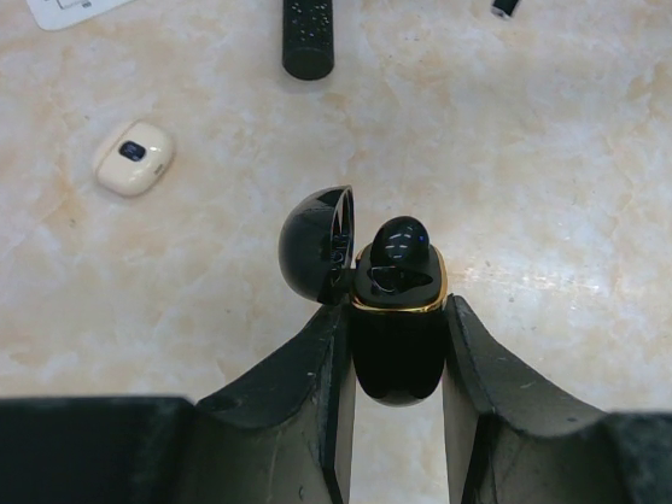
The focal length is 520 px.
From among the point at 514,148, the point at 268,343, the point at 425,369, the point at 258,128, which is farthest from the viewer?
the point at 258,128

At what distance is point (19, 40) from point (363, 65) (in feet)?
0.911

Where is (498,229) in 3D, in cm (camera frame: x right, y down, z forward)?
(11.3, -1.5, 35.0)

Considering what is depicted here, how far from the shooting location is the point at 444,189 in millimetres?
365

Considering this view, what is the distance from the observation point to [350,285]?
11.9 centimetres

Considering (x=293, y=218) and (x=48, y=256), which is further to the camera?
(x=48, y=256)

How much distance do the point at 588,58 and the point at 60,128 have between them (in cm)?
41.1

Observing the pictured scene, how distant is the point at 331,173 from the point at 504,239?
131 millimetres

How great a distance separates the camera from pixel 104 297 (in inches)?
14.14

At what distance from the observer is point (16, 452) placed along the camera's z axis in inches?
1.38

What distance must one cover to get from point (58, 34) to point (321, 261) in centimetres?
43.0

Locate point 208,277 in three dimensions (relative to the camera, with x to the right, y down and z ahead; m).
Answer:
(-0.083, 0.017, 0.357)

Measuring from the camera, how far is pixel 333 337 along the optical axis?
0.355ft

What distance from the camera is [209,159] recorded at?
38.9 centimetres

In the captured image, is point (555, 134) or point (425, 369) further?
point (555, 134)

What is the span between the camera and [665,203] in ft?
1.133

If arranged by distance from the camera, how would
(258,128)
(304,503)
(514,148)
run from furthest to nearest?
(258,128) → (514,148) → (304,503)

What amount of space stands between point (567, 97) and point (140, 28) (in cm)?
34.7

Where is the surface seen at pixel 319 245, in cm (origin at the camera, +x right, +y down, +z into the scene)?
(-0.3, -0.2, 12.1)

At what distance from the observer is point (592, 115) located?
1.232ft

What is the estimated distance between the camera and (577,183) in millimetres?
357

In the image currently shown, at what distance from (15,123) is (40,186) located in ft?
0.202

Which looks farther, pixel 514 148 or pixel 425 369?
pixel 514 148
